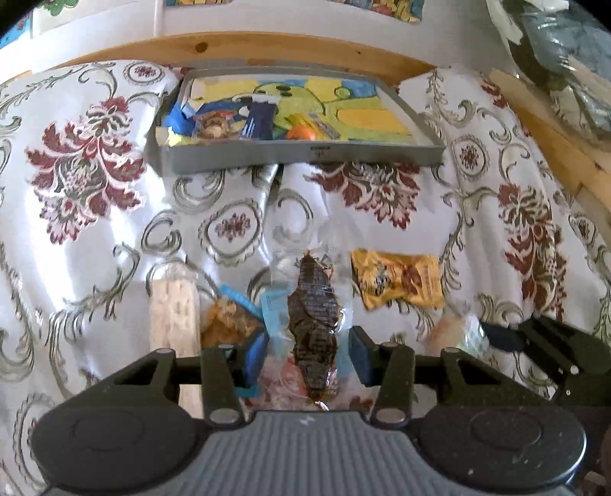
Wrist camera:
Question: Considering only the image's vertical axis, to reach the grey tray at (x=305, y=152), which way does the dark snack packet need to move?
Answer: Up

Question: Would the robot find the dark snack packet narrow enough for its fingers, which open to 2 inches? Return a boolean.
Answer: True

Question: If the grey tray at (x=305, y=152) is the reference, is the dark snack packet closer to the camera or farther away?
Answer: Closer

